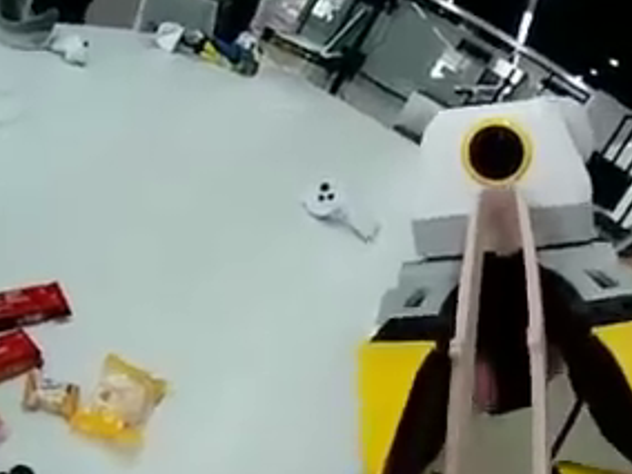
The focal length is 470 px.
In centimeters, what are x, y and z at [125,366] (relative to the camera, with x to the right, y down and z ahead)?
(-15.1, 9.1, 32.9)

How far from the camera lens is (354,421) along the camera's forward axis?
0.387 meters

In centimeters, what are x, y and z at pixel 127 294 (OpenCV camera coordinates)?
(-17.7, 4.9, 40.7)

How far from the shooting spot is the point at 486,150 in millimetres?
178

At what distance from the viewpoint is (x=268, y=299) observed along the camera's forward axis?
1.643 feet

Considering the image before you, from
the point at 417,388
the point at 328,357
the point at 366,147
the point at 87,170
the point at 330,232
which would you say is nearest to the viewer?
the point at 417,388

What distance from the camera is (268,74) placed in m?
1.652

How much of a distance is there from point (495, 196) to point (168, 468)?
26.3cm

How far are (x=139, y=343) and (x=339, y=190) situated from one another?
47.3cm

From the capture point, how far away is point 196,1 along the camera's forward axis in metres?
1.541

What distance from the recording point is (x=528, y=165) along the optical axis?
16.8 centimetres

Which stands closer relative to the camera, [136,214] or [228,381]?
[228,381]

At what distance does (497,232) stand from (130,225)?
43.4 cm

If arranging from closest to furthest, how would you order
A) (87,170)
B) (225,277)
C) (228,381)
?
1. (228,381)
2. (225,277)
3. (87,170)

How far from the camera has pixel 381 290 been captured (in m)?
0.628

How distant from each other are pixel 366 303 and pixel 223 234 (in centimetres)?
19.6

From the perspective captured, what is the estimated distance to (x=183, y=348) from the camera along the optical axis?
15.11 inches

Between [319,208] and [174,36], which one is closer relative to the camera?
[319,208]

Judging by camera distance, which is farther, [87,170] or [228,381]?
[87,170]

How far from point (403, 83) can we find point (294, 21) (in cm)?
163.1

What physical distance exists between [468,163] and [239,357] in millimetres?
293

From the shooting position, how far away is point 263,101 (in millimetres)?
1266

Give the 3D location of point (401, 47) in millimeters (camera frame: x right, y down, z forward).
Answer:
(944, -2361, 5491)
